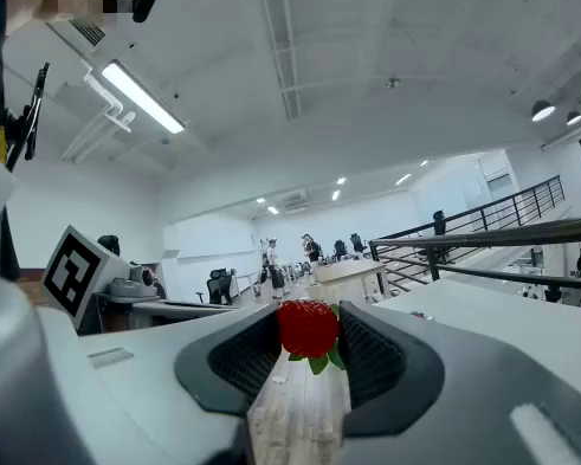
Find the distance between pixel (x=238, y=88) and the camera. (Unit: cm) Use a full sentence.

From the viewpoint of this photo, pixel (x=238, y=88) is 201 centimeters away.

camera to pixel (x=291, y=246) distance pls
(Unit: cm) Use a full sentence.

Pixel (x=291, y=246) appears at a camera distance of 538 centimeters.

How far into the scene is pixel (x=182, y=144), counting from the camera? (Unit: cm) Use a full sentence.

Pixel (x=182, y=144) lies at roughly 280 centimeters from the camera.

Say the depth of pixel (x=289, y=115). (Unit: cm) Use a full sentence.

The camera depth at pixel (x=289, y=115) is 268 centimeters.

